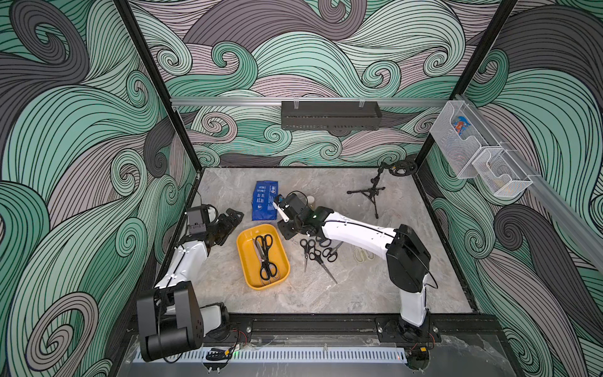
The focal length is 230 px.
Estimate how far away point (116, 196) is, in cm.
71.2
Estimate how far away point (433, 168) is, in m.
1.126
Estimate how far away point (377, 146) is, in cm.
118.5
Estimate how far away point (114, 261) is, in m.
0.702
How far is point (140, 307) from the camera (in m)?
0.407
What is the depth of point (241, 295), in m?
0.823
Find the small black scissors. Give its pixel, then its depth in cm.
(331, 254), 92.3 cm
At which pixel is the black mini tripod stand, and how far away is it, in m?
(407, 168), 0.835 m
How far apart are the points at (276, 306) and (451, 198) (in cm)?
85.8
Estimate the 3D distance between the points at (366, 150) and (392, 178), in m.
0.200
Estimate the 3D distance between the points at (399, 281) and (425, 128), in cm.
85.2
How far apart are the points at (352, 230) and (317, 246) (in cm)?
41.5
